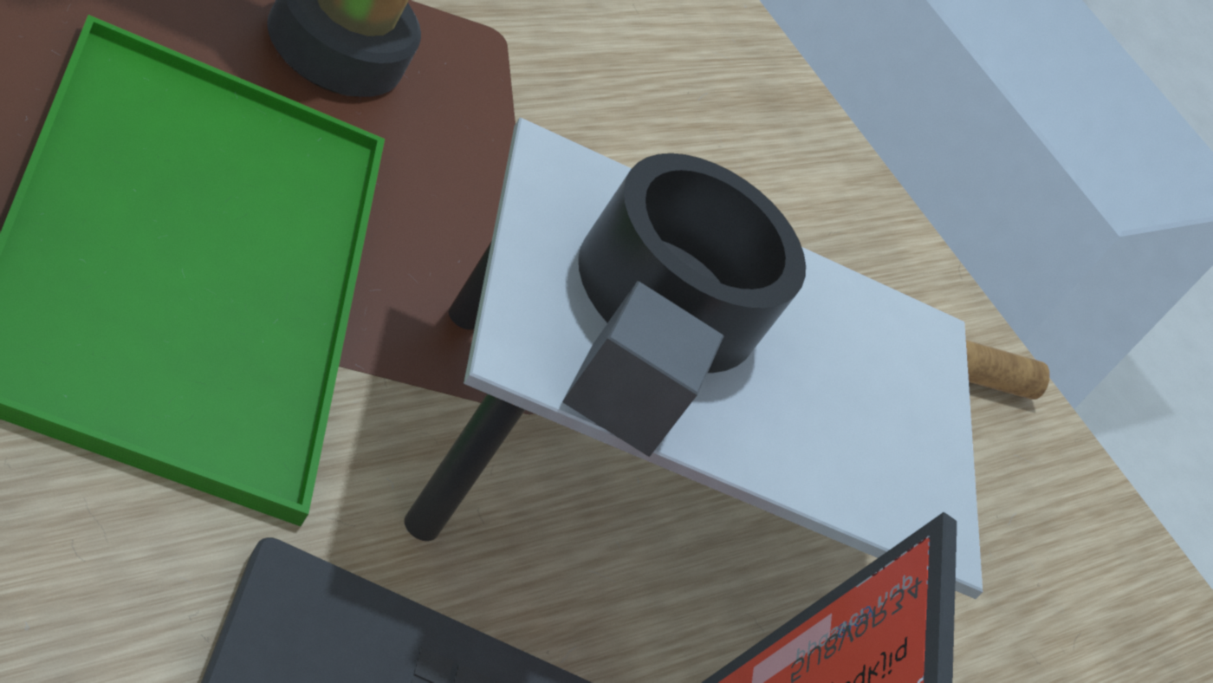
Input: Can you tell if the tray at column 184, row 272 is more than 60 cm away from the camera? (yes/no)
Output: Yes.
Input: Which of the two, the block at column 644, row 369 or pixel column 303, row 41, is further from the camera?
Output: pixel column 303, row 41
Input: Pixel column 1098, row 29 — depth (centimeters)? Digits only.
Output: 240.8
Input: How far is pixel column 873, row 518 from me, looking through this camera (centimeters)? Digits only.
Output: 97.2
Input: How far would I have to move to get from the tray at column 184, row 272 to the block at column 644, row 369 in a straight line (centimeters)? Digits only.
Output: 27.2
Input: Is pixel column 269, row 142 less than 170 cm out from the lens? (yes/no)
Output: Yes.
Input: how far away is pixel column 141, row 359 from the camera in this shot
Measure in centimeters. Digits only.
Output: 98.7
